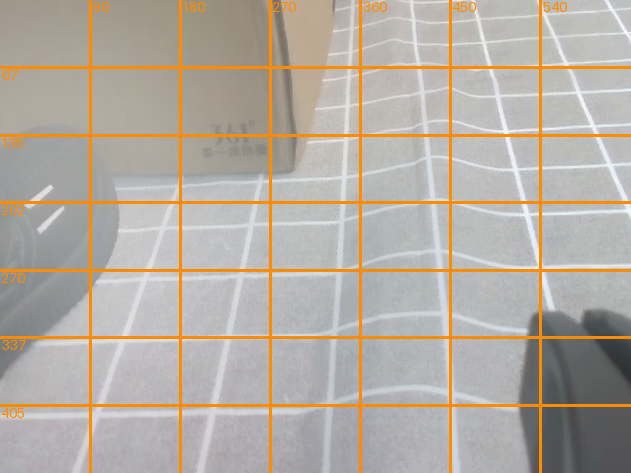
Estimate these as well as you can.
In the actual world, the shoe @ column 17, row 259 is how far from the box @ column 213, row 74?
13.8 centimetres

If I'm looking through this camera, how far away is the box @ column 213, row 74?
36.5 centimetres

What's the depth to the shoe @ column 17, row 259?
29.9 centimetres

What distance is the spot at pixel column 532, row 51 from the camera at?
48.4 centimetres

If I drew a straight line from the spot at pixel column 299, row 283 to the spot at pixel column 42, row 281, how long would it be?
11.6 centimetres

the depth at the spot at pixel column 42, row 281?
30.7 centimetres

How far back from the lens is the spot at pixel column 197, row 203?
38.9 centimetres

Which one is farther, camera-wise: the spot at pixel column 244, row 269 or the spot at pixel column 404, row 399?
the spot at pixel column 244, row 269

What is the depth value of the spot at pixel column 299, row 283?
32.9 centimetres

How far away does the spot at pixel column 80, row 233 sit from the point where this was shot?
33.3 centimetres

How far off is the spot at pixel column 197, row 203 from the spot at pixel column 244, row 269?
6.7 centimetres

